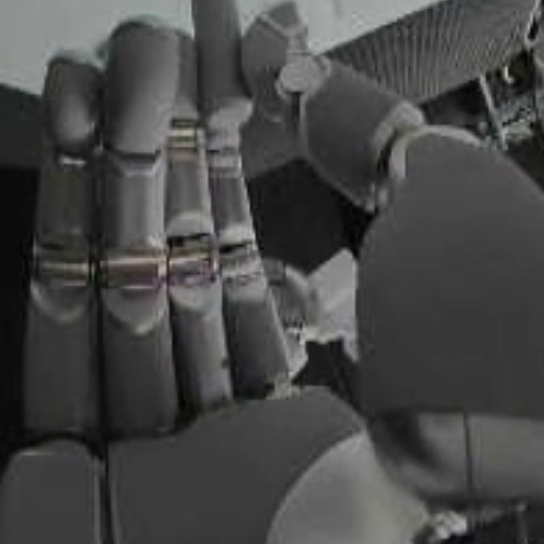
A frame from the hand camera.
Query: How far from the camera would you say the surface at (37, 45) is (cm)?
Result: 18.9 cm.
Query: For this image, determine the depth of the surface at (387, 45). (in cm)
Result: 36.6 cm.
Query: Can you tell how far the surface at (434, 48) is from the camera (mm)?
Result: 416 mm.
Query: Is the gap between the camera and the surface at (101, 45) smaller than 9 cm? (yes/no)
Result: No.
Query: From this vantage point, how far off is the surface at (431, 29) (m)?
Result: 0.356 m.
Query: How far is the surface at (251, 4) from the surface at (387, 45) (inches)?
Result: 8.0 in.
